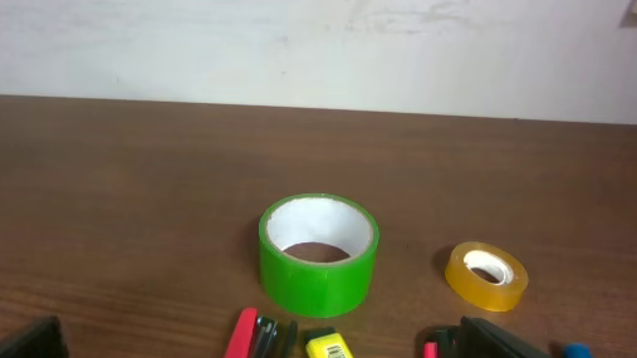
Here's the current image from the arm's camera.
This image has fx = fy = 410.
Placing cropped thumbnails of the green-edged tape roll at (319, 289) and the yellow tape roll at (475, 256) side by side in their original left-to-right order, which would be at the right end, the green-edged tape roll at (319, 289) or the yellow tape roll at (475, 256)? the yellow tape roll
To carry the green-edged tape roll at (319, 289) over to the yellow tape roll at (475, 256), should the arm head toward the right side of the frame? yes
